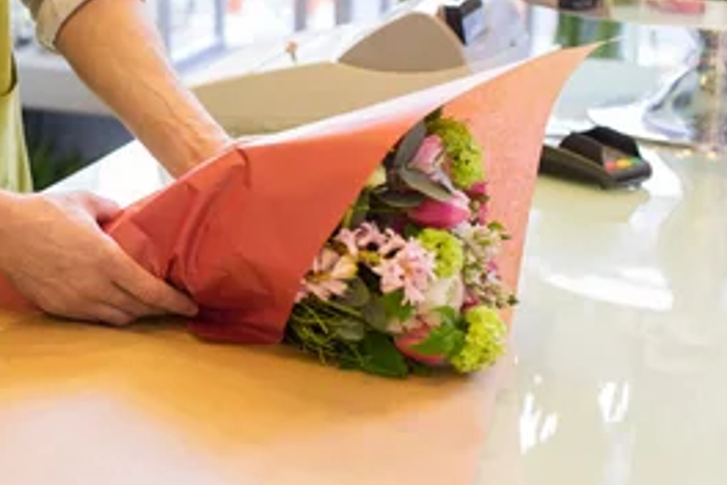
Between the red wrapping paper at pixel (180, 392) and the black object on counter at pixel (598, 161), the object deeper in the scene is the black object on counter.
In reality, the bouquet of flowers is 0.2 m wide.
